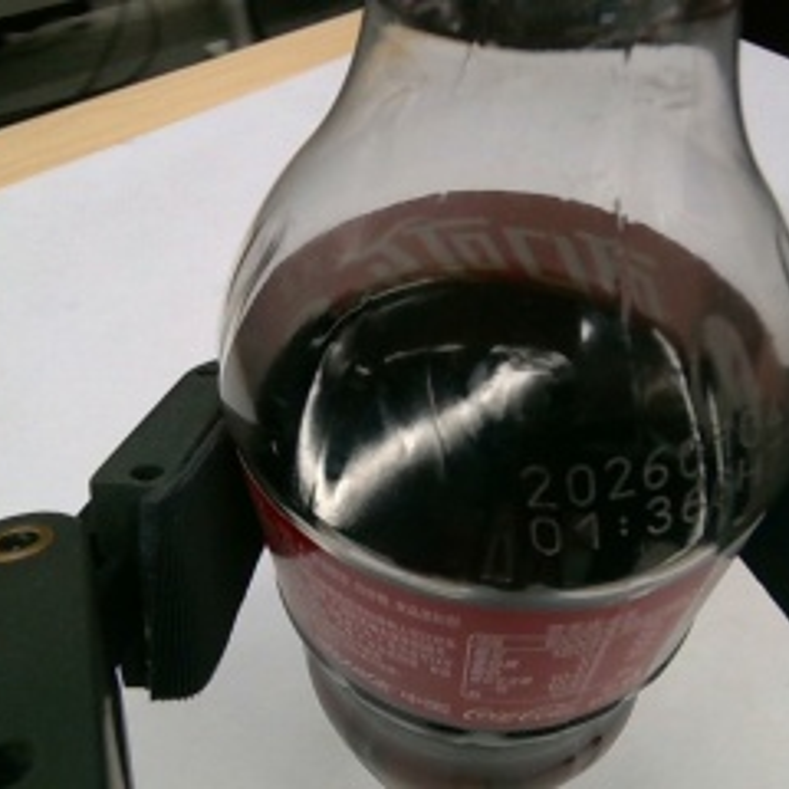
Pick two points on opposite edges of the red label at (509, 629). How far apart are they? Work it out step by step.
Real size ≈ 4.7 cm
Edges: (283, 592), (666, 655)
Apparent size = sqrt((666 - 283)^2 + (655 - 592)^2) = 388 px
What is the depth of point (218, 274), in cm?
33.2
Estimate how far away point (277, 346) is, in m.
0.08
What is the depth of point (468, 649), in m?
0.07
